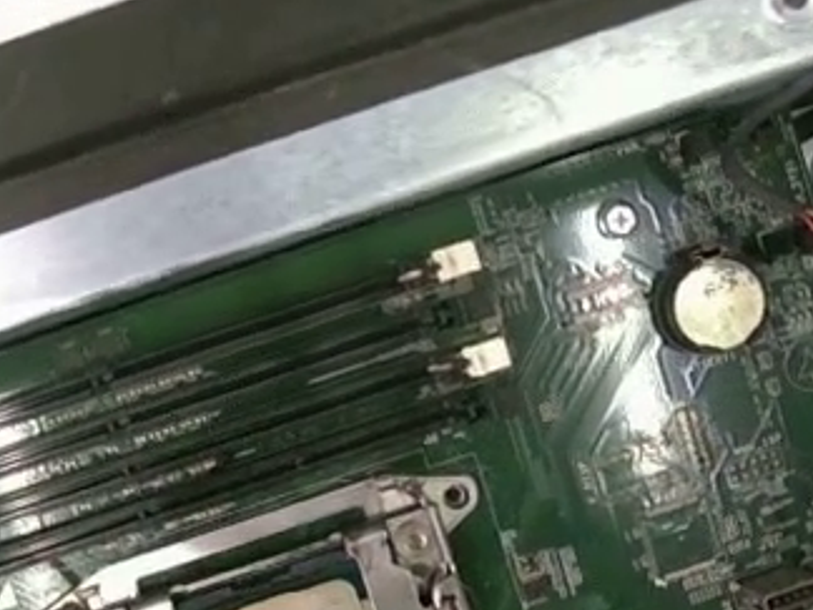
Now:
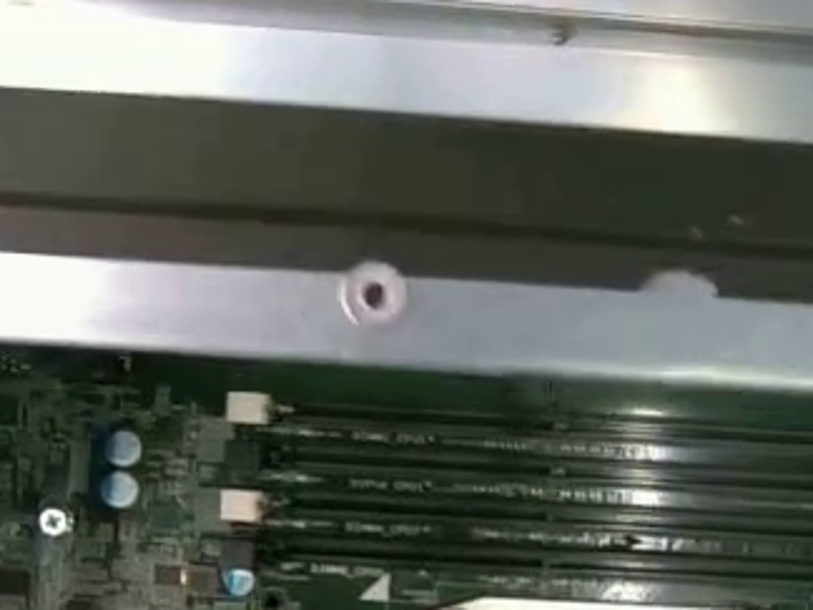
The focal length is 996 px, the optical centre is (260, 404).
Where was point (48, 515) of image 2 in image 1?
out of view
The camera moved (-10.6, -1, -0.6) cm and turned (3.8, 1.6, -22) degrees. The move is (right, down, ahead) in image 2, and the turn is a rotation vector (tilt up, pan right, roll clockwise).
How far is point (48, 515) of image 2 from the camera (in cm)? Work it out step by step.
In image 1: out of view, so can't triangulate
Estimated depth: about 22.3 cm
